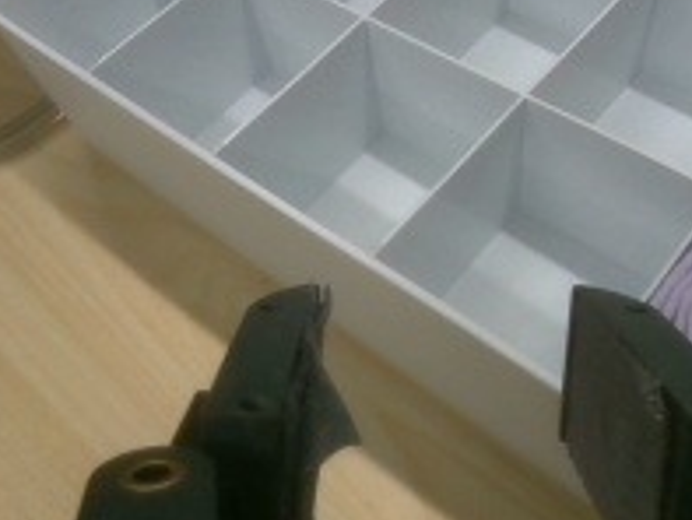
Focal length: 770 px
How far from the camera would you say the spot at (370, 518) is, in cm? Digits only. 21.8
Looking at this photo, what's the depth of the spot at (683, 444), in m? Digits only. 0.069
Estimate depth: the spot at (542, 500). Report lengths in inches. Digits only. 8.3
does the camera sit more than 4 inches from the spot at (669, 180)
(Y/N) Y.
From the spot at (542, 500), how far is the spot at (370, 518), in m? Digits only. 0.050
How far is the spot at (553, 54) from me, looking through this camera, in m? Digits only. 0.301
